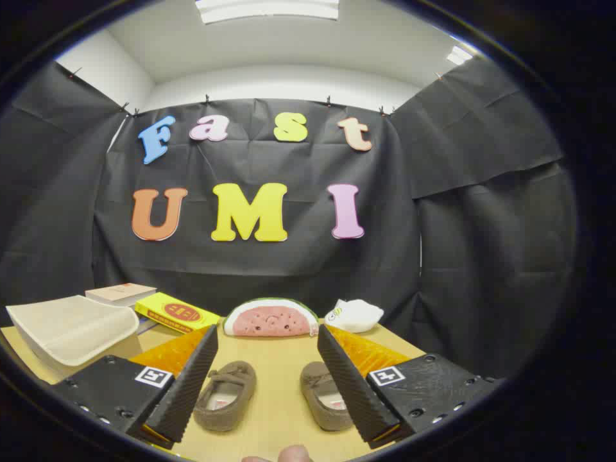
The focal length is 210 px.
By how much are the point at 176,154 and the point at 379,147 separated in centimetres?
116.4

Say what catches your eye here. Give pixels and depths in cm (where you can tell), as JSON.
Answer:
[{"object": "yellow box", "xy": [176, 312], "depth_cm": 51.4}, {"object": "beige storage box", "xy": [73, 331]}, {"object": "book", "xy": [120, 293], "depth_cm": 46.6}, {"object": "light wooden table", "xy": [274, 398]}, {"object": "watermelon slice toy", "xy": [271, 319], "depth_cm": 58.1}, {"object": "small white bag", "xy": [353, 315], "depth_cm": 61.5}]

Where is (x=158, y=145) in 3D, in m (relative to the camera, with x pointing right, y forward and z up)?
(-0.854, 0.877, 0.600)

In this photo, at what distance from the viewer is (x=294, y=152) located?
1016mm

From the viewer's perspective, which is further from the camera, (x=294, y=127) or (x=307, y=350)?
(x=294, y=127)

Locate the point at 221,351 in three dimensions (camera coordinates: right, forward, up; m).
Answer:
(-0.220, 0.432, -0.382)

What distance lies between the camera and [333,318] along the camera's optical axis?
64.4 cm

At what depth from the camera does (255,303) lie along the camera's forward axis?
602mm

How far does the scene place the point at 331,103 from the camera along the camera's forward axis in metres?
1.099

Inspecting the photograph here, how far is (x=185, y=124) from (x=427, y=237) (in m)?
1.568

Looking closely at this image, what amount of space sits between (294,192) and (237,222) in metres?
0.321

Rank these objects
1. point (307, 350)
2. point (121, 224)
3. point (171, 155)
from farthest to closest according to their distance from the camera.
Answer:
point (171, 155)
point (121, 224)
point (307, 350)

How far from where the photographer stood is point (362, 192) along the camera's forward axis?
103.4 centimetres

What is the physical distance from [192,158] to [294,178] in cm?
57.0

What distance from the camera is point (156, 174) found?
86.7cm

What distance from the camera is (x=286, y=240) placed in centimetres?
94.8

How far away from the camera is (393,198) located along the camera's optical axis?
1037 mm

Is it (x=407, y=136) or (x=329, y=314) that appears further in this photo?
(x=407, y=136)
